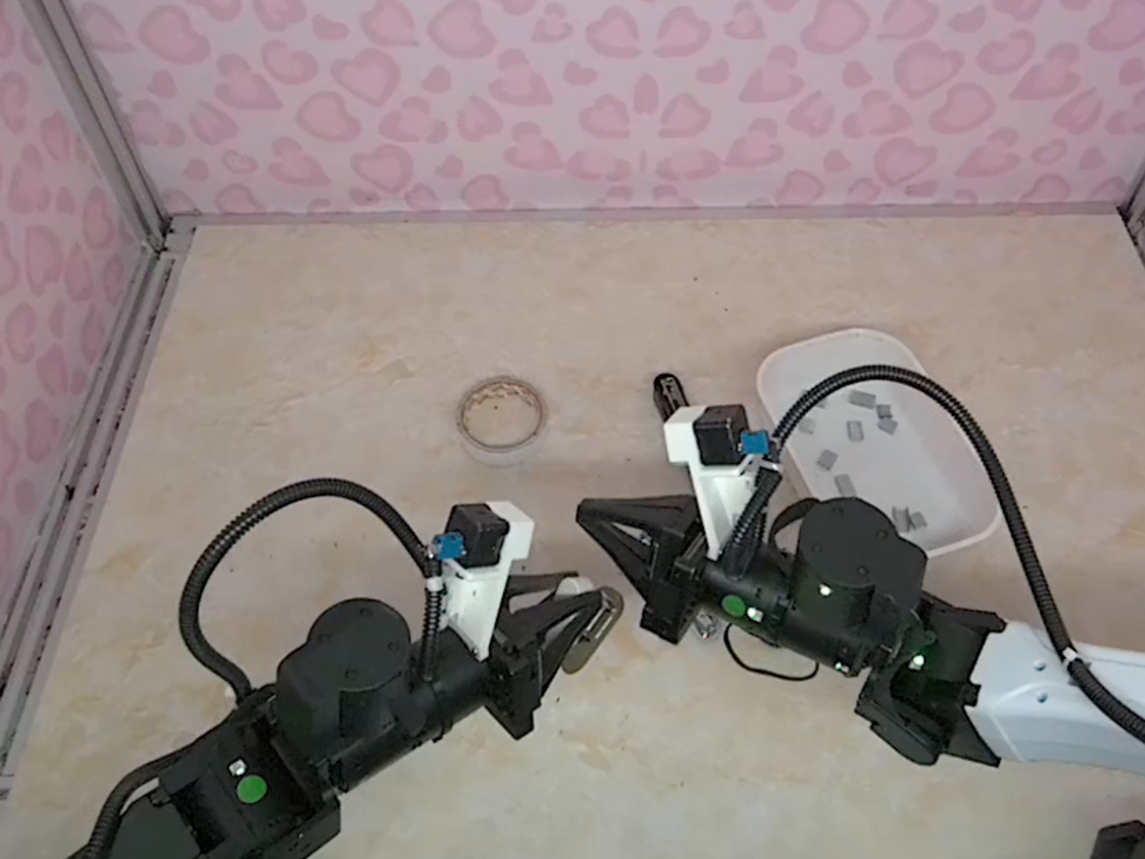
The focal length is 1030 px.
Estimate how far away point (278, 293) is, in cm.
117.5
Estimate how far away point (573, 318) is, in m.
1.141
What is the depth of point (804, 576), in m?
0.589
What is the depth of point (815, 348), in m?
1.033
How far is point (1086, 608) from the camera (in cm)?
92.5
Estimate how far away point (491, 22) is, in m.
1.074
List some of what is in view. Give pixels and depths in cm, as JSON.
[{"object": "clear tape roll", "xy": [503, 413], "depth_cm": 105.5}]
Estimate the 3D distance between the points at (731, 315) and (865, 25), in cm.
33.6
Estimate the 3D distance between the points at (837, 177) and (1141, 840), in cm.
76.2
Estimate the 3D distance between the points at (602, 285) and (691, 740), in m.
0.502
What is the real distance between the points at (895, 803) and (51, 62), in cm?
105.1
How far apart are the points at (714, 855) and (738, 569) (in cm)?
31.4
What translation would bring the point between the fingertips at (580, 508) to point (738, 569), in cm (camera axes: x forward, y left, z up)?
-9.1, -9.7, -1.9
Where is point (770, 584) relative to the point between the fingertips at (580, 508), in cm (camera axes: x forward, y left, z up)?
-7.6, -11.9, -3.2
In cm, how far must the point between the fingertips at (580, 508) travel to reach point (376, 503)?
17.2
